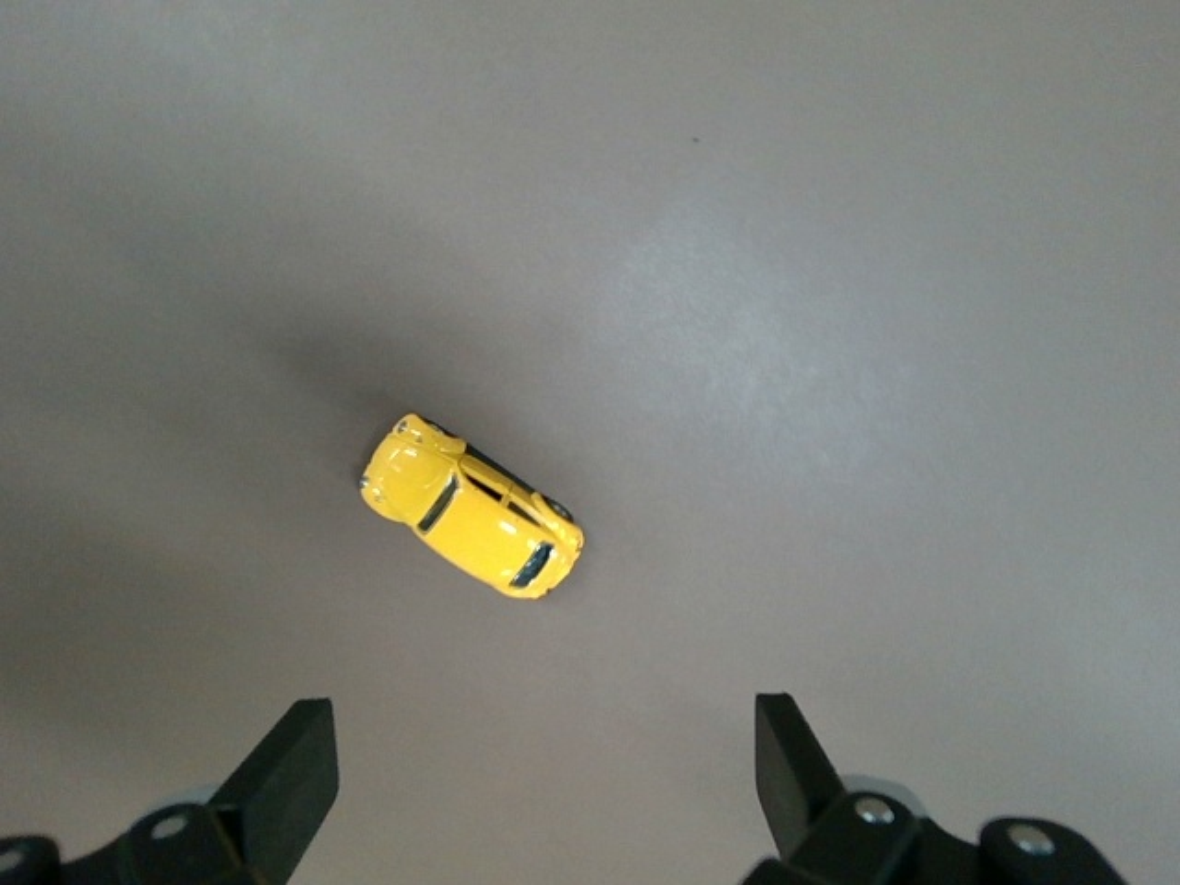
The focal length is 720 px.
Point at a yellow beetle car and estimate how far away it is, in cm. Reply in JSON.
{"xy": [476, 515], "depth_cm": 30.3}
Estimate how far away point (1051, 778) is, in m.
0.382
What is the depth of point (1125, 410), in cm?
34.6
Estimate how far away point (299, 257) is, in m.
0.319
